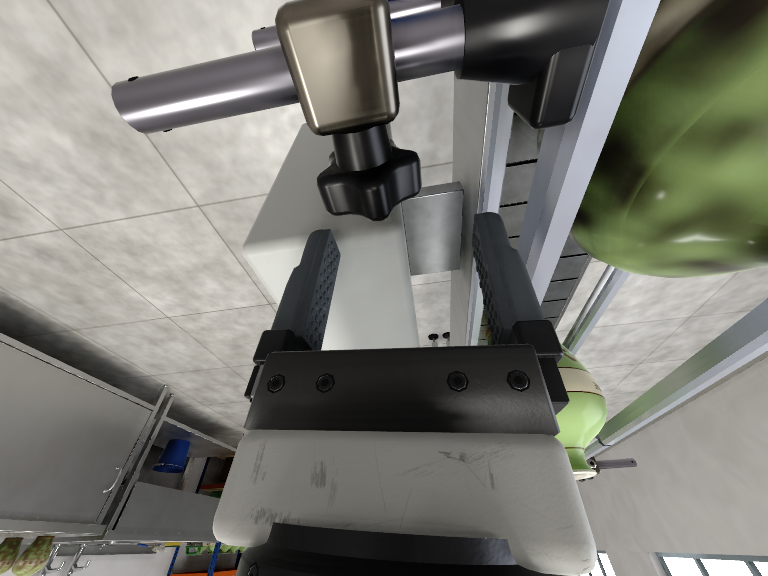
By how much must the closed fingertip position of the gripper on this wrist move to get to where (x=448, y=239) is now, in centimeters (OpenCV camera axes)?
(7.1, -3.6, 22.1)

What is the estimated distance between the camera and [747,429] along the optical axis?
6.863ft

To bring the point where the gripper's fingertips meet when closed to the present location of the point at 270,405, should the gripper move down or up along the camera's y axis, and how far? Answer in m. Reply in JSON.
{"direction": "down", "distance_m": 0.052}

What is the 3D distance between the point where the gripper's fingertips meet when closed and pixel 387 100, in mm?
64

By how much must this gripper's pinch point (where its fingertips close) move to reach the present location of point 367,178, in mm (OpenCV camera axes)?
(-13, -7, -49)

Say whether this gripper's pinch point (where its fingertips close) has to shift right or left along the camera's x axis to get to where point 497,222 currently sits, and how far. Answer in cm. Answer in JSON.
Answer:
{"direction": "right", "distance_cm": 3.6}

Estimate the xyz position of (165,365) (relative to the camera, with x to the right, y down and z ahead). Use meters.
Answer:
(-1.523, 0.540, 1.970)

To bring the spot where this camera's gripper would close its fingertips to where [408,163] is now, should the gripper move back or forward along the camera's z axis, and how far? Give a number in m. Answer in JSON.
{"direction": "back", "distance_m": 0.043}

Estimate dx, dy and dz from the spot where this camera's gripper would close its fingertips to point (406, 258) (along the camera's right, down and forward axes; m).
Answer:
(0.005, 0.007, 0.033)

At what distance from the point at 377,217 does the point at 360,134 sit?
2.3 centimetres

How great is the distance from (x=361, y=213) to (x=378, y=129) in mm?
24

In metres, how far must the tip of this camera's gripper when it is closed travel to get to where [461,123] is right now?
0.215

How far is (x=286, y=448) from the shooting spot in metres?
0.060

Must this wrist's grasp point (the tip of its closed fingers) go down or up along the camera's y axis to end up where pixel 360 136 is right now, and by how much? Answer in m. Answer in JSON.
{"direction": "up", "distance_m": 0.018}

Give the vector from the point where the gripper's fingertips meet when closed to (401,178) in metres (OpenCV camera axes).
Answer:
(-0.003, -0.010, -0.041)

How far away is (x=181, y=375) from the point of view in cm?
208.7

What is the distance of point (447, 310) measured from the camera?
159.8 cm

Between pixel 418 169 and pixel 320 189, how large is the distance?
31 mm

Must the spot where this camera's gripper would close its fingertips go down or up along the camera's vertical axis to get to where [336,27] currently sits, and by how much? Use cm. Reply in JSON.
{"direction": "up", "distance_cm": 3.0}

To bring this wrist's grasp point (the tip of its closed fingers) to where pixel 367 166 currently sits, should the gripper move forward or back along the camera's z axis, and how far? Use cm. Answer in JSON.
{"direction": "back", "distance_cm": 4.6}
